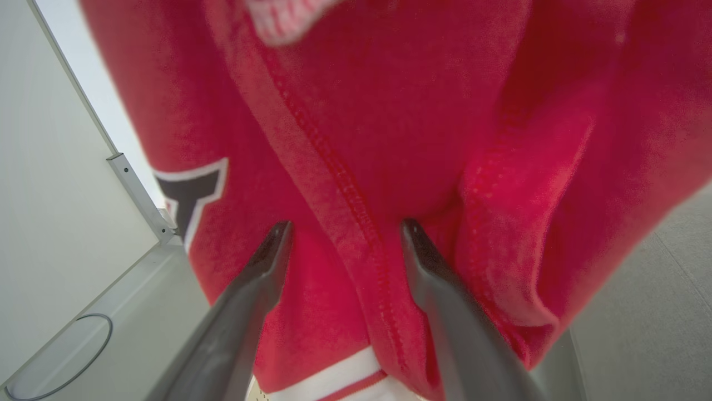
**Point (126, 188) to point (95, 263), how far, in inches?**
Roughly 8.6 in.

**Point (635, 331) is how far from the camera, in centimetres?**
Roughly 29.9 cm from the viewpoint.

